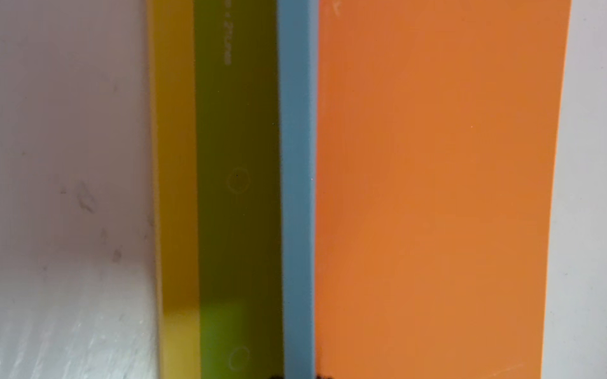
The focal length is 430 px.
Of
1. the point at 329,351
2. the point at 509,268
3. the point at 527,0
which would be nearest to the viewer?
the point at 329,351

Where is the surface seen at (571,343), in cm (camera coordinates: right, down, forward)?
(13.1, 7.0, 21.8)

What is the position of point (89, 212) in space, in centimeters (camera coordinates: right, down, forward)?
(-5.1, 0.5, 10.1)

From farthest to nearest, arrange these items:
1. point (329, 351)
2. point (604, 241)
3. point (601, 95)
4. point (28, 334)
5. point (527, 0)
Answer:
point (604, 241)
point (601, 95)
point (527, 0)
point (329, 351)
point (28, 334)

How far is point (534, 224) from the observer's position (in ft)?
0.583

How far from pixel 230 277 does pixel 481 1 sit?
0.369ft

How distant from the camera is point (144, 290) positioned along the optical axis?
0.365 feet

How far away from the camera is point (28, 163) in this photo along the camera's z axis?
0.306ft

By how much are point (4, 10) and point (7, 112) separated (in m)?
0.020

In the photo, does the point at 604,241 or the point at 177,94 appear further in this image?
the point at 604,241

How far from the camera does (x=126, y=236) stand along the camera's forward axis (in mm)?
106

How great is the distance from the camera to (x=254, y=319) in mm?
123

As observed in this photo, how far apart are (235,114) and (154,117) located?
0.020 metres

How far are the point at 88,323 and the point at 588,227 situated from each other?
21.3 centimetres

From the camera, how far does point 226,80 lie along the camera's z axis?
0.106 m

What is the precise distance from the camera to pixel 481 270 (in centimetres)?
16.1

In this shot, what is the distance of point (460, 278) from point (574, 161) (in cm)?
8.5

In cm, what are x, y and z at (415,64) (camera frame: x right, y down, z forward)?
(3.3, -3.5, 12.6)

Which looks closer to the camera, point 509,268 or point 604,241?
point 509,268

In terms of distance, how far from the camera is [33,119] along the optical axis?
9.2cm

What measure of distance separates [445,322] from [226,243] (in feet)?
0.282

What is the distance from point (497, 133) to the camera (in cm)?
15.3
